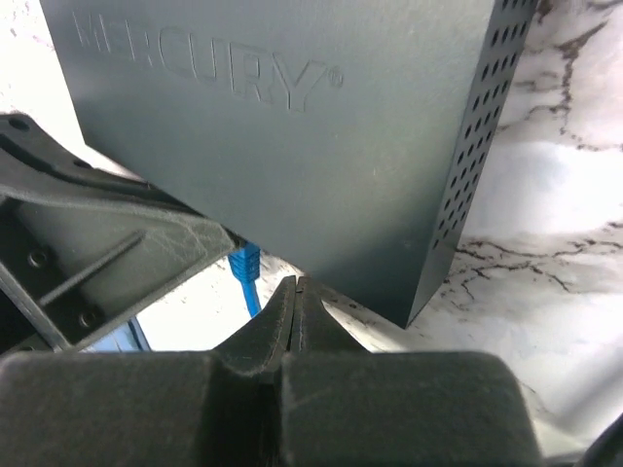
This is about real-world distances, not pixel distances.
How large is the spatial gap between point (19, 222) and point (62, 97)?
11.6cm

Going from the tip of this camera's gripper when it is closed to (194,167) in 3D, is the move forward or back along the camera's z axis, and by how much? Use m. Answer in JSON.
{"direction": "back", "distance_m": 0.032}

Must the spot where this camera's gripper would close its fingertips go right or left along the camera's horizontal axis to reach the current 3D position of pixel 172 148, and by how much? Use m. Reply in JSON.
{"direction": "left", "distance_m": 0.039}

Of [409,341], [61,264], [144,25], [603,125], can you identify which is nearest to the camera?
[603,125]

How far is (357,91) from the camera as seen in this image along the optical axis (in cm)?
7.1

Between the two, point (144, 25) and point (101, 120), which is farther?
point (101, 120)

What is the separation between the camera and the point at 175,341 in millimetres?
296

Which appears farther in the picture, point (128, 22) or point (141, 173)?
point (141, 173)

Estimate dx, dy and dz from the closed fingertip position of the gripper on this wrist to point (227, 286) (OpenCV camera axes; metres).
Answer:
(-0.039, 0.007, 0.047)

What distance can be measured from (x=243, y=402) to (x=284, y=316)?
5.6 centimetres

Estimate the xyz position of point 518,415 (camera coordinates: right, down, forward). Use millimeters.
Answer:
(16, 14, 30)

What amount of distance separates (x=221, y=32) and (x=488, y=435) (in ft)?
0.292

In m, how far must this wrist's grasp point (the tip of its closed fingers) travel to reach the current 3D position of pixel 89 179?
0.095

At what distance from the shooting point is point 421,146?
0.223 ft

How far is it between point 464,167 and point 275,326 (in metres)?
0.056

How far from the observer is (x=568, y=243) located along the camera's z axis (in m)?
0.083

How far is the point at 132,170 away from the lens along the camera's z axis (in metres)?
0.147

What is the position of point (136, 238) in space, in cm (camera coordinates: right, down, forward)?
(-6.6, 0.1, 14.1)

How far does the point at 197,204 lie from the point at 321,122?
0.065m

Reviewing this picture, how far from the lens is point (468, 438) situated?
29 millimetres

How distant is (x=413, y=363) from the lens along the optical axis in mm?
33

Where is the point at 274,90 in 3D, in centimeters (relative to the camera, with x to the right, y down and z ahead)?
(-0.8, -3.1, 8.3)

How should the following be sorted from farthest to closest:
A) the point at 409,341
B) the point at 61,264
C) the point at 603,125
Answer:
the point at 61,264
the point at 409,341
the point at 603,125

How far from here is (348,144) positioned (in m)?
0.077

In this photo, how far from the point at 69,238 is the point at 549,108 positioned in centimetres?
16.0

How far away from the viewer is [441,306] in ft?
0.374

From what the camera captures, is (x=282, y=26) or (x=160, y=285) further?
(x=160, y=285)
